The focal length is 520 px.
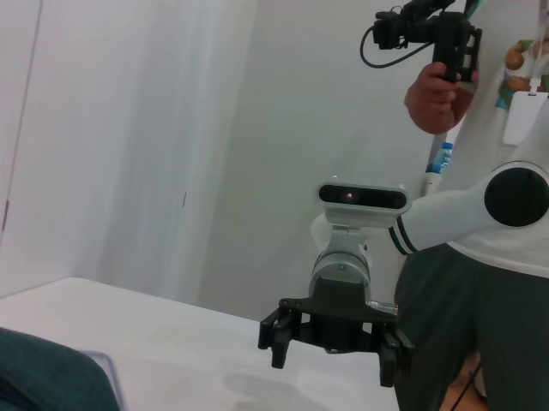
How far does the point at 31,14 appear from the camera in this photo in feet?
2.225

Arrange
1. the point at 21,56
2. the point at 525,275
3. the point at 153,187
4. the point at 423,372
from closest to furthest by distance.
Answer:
the point at 21,56 → the point at 525,275 → the point at 423,372 → the point at 153,187

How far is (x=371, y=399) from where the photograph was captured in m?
0.698

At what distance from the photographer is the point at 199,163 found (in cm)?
152.0

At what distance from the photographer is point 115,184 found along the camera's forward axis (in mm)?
1028

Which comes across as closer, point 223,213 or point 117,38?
point 117,38

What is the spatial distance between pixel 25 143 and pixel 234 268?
1.179 meters

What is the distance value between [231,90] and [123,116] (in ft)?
2.352

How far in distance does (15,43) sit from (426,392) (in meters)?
0.882

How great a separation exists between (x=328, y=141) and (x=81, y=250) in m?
1.057

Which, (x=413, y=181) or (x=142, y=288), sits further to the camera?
(x=413, y=181)

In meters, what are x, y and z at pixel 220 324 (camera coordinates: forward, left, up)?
(0.879, 0.083, -0.195)

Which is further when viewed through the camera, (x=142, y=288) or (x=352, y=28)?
(x=352, y=28)

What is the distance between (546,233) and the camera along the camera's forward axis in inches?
32.20

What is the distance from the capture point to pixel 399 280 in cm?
106.7

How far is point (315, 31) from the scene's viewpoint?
177.7 centimetres

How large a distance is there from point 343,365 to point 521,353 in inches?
11.18

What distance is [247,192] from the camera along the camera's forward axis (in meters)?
1.827

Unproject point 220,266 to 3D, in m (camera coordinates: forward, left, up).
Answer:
(1.849, 0.171, -0.208)

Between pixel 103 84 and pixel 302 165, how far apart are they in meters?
1.006

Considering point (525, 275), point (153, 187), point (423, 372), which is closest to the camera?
point (525, 275)

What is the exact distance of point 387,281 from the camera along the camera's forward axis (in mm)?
1790

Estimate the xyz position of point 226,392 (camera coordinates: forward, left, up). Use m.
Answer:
(0.628, 0.050, -0.221)
